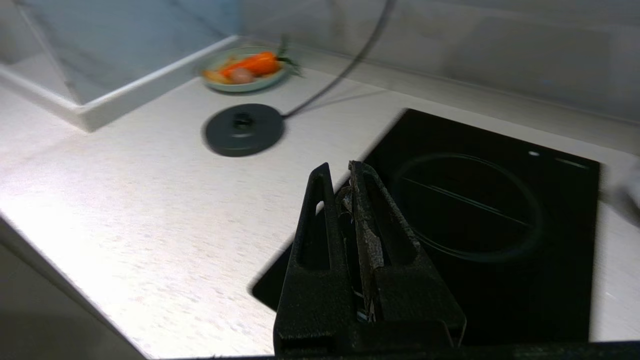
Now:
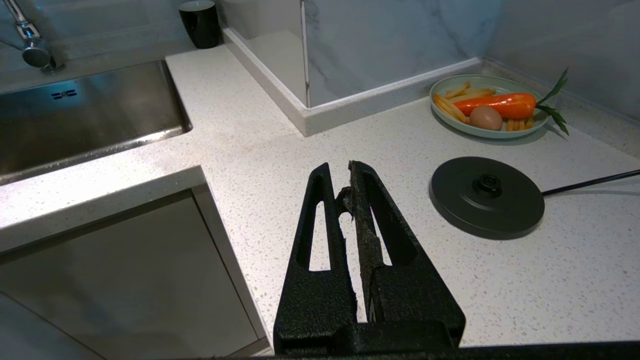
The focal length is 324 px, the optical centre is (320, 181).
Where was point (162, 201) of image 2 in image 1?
hidden
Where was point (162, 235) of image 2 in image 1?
hidden
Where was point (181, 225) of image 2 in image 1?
hidden
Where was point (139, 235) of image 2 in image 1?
hidden
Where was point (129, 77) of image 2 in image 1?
hidden
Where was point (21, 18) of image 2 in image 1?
out of view
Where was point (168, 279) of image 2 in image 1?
hidden
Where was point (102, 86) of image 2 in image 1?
hidden
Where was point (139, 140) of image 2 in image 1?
hidden
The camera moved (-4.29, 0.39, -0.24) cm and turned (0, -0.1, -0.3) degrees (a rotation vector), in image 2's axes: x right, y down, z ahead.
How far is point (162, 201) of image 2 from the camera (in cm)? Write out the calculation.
Same point in image 1: hidden, so can't triangulate
Depth ≈ 54.0 cm
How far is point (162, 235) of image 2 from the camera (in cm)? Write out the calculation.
Same point in image 1: hidden, so can't triangulate
Depth ≈ 58.2 cm
